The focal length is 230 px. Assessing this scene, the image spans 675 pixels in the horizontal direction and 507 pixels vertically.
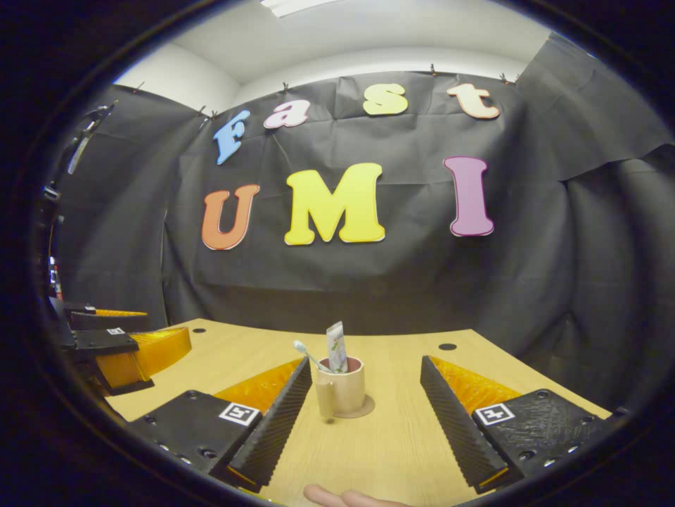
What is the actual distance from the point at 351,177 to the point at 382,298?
19.55 inches

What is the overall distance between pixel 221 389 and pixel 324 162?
34.64 inches

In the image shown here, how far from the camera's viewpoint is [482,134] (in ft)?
2.005

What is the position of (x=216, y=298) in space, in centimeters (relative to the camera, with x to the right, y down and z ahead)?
(-55.9, 22.1, 89.9)

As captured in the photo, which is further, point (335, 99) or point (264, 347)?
point (335, 99)

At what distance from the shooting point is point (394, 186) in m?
0.713

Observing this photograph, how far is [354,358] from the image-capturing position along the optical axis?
34.7 centimetres

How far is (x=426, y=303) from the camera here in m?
0.685

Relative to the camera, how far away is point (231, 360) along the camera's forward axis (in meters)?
0.515

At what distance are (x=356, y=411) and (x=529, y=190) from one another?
899mm

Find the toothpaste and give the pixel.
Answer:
[336, 346]

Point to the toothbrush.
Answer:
(300, 346)

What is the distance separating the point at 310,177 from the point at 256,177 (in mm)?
271

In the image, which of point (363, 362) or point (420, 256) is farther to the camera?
point (420, 256)

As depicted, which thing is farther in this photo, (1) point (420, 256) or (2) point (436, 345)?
(1) point (420, 256)

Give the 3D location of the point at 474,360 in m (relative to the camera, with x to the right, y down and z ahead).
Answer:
(0.338, 0.309, 0.429)

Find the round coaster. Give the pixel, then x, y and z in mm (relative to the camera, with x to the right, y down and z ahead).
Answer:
[365,408], at (39, 315, 313)

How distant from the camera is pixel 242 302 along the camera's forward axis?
0.857 metres

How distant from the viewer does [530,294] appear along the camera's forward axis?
536mm

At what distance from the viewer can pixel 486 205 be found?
599 millimetres

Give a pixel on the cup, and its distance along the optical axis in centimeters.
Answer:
[340,389], 29.4 centimeters

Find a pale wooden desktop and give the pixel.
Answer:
(401, 436)
